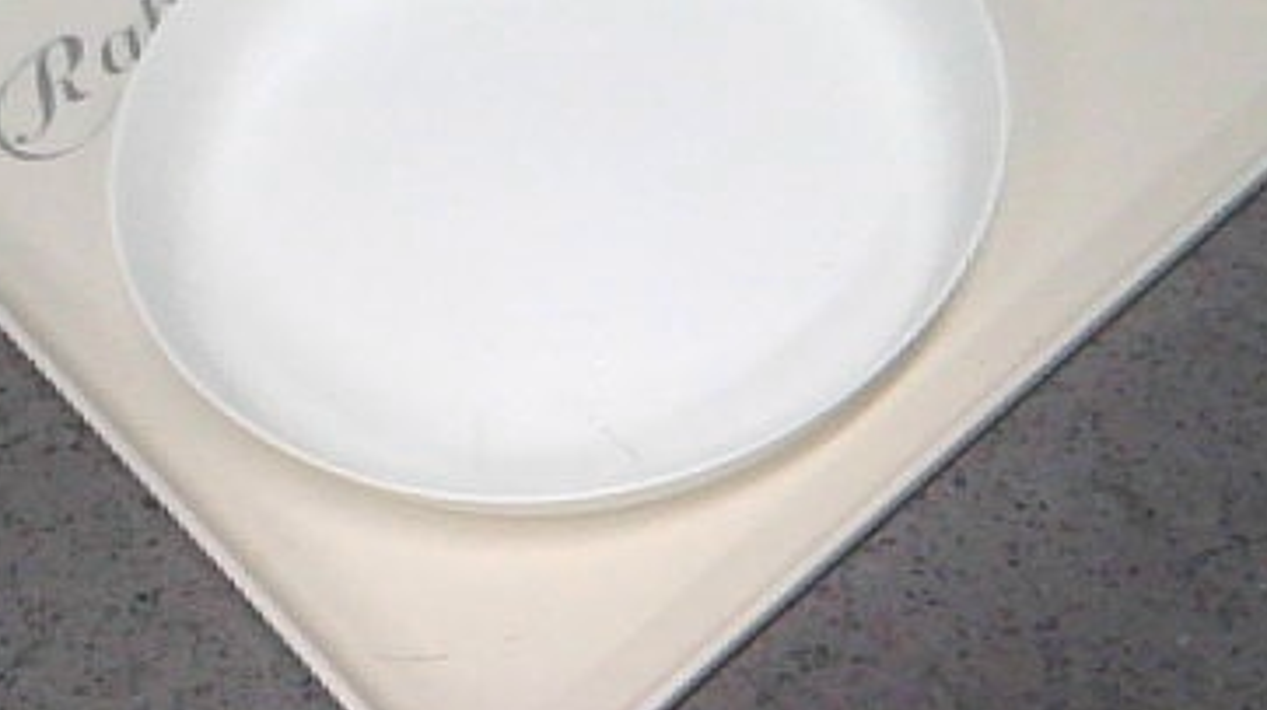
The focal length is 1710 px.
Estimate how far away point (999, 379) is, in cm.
33.2
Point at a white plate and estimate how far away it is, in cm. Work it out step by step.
Location: (565, 148)
Endpoints: (117, 157), (1002, 157)
Size in pixels = 1002 − 117 = 885 px
Actual size ≈ 18.2 cm
Distance = focal length × actual size / size in pixels = 1710 × 18.2 / 885 = 35.2 cm
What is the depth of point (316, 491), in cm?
33.7
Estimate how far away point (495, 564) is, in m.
0.325
